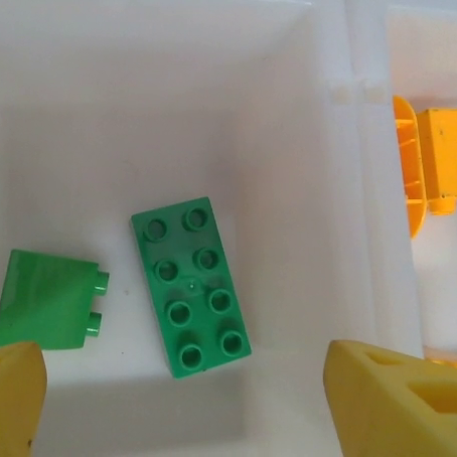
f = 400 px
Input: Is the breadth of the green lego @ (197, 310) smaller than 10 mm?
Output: no
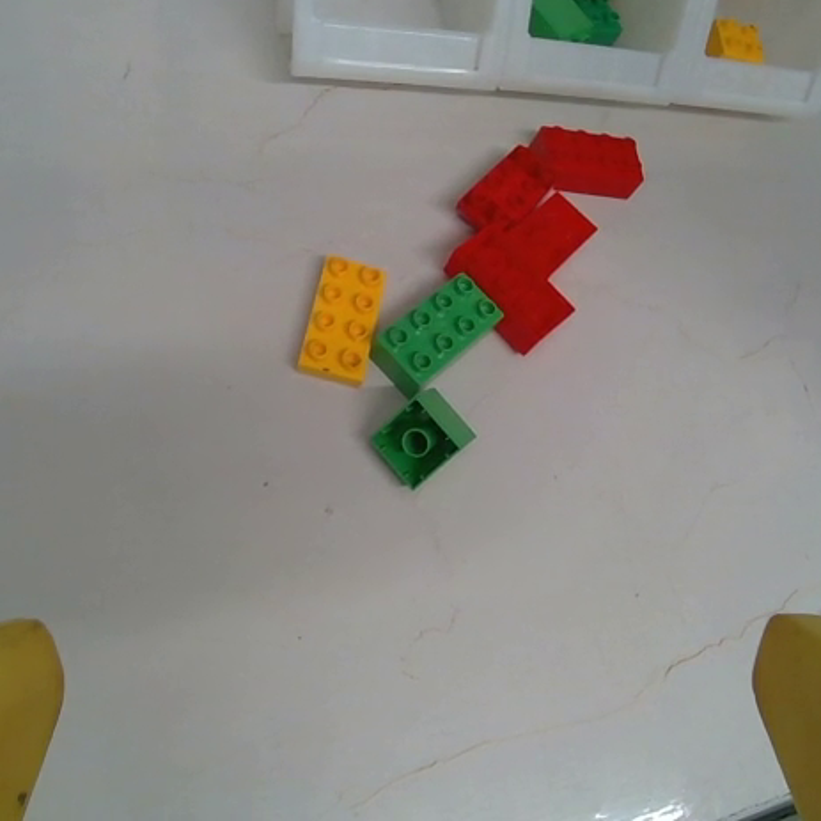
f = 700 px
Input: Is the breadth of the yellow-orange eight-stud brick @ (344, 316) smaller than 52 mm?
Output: yes
